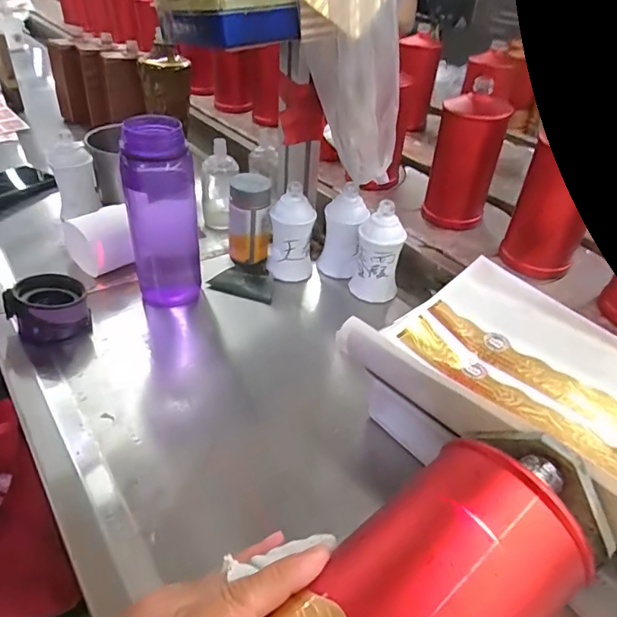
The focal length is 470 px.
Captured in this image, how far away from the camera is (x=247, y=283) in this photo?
1.942 feet

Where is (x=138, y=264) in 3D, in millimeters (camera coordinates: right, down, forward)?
(-216, -57, 602)

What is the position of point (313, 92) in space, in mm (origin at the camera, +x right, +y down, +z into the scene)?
(6, -253, 554)

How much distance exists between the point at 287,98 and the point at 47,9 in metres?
2.386

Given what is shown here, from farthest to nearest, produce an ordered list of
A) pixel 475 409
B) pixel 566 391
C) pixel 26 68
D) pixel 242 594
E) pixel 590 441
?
pixel 26 68
pixel 566 391
pixel 590 441
pixel 475 409
pixel 242 594

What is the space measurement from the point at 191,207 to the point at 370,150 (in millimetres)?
217

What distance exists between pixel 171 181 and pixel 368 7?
26.1 centimetres

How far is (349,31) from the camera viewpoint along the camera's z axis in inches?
17.63

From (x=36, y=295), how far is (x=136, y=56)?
1.951ft

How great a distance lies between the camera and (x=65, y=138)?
62.8 centimetres

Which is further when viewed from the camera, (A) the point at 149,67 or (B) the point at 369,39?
(A) the point at 149,67

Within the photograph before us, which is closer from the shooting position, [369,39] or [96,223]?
[369,39]

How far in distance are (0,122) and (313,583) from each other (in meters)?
1.049

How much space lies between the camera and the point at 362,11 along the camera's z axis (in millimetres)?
445

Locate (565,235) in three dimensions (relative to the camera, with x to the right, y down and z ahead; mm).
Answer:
(319, -91, 586)

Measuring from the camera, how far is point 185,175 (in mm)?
505

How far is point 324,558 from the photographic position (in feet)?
0.728

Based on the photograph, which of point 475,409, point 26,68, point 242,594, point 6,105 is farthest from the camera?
point 26,68

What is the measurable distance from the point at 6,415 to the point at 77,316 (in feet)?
1.283

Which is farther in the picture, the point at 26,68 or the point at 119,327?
the point at 26,68

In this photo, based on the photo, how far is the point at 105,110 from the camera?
1.001m

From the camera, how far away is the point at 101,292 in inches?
22.16

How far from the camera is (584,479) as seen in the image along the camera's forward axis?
258mm
